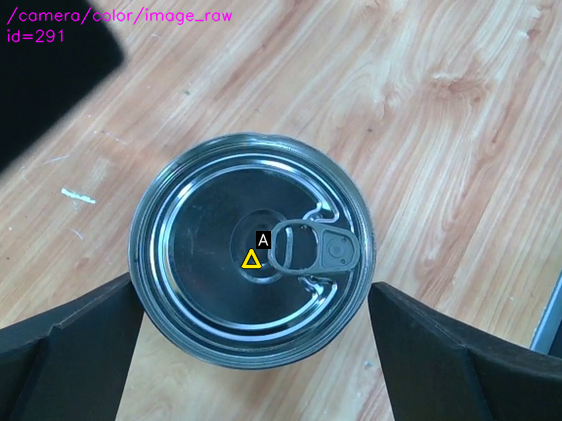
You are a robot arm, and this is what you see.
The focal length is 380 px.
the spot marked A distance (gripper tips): 23 mm
